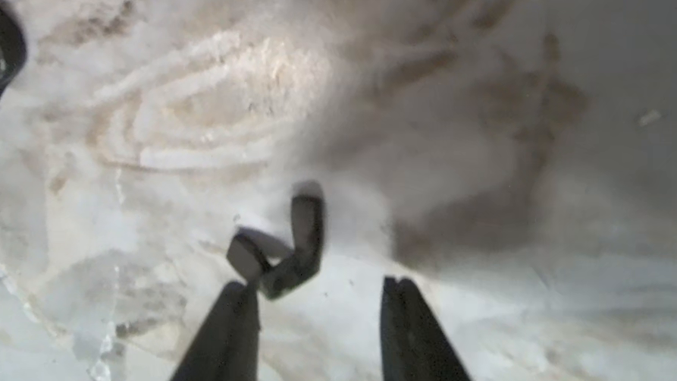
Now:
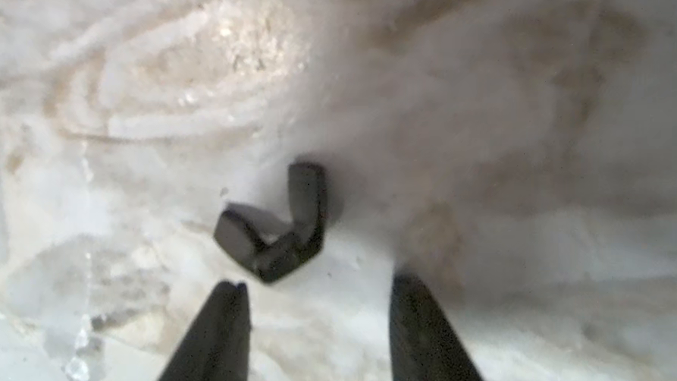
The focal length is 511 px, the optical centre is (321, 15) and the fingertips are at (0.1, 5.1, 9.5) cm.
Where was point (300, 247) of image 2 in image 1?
[300, 269]
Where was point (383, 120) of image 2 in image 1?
[372, 162]
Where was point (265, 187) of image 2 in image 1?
[272, 215]
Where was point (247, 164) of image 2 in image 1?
[257, 194]
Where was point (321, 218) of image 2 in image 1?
[318, 245]
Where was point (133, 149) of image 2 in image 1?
[160, 178]
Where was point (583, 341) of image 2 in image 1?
[546, 364]
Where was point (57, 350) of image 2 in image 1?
[84, 353]
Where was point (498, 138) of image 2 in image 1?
[468, 182]
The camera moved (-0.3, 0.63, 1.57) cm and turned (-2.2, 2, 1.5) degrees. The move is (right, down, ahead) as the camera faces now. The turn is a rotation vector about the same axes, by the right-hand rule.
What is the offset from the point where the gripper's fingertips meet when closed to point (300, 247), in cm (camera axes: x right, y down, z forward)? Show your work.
Same point in image 1: (300, 269)
Lens distortion: small
With the camera's turn undone = (300, 269) rotated by (2.2, -2, -1.5) degrees = (289, 246)
Shift in x = 289 - 300 = -11 px
Pixels from centre = 289 - 321 = -32 px
Depth = (focal length · move right - pixels from centre · move ahead) / shift = (511 · (-0.3) - (-32) · 1.57) / (-11) = (-153.3 - (-50.24)) / (-11) = -103.06 / (-11) = 9.4 cm
Right of the camera ≈ -0.4 cm
Down from the camera ≈ 4.0 cm
From the fingertips = (right, down, depth) - fingertips = (-0.4, 4.0, 9.4) - (0.1, 5.1, 9.5) = (-0.5, -1.1, -0.1) cm
Between the fingers? maybe
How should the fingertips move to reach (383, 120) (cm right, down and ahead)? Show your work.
Same point in image 1: (372, 162)
Lens distortion: small
With the camera's turn undone = (372, 162) rotated by (2.2, -2, -1.5) degrees = (357, 139)
Shift in x = 357 - 383 = -26 px
Pixels from centre = 357 - 321 = 36 px
Depth = (focal length · move right - pixels from centre · move ahead) / shift = (511 · (-0.3) - 36 · 1.57) / (-26) = (-153.3 - 56.52) / (-26) = -209.82 / (-26) = 8.1 cm
Right of the camera = (x - centre x) · depth / focal length = (383 - 321) · 8.1 / 511 = 1.0 cm
Down from the camera = (y - centre y) · depth / focal length = (120 - 15) · 8.1 / 511 = 1.7 cm
From the fingertips = (right, down, depth) - fingertips = (1.0, 1.7, 8.1) - (0.1, 5.1, 9.5) = (0.9, -3.4, -1.4) cm
Between the fingers? no
